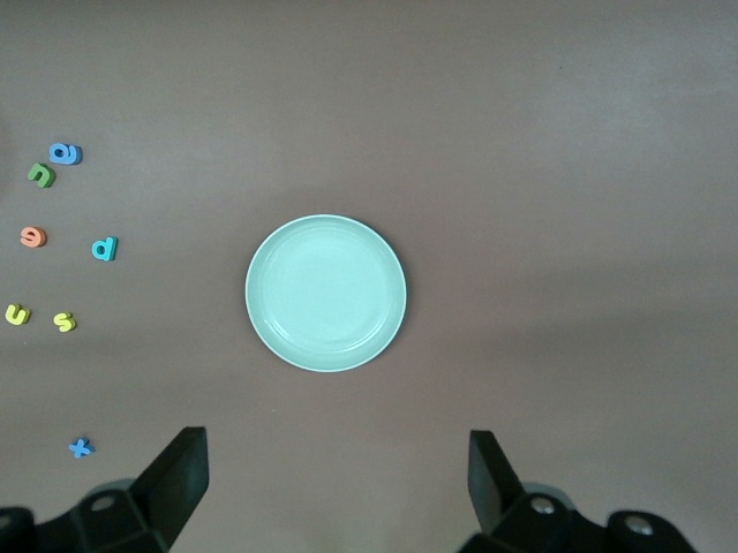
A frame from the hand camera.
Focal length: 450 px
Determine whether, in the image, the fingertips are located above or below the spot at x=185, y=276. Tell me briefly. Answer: In the image, the fingertips are below the spot at x=185, y=276.
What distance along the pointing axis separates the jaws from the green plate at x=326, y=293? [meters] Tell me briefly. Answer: The green plate: 0.408 m.
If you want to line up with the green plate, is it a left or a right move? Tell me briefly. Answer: From what I can see, left.
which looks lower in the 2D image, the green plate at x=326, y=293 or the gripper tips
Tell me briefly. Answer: The gripper tips are lower in the 2D image.
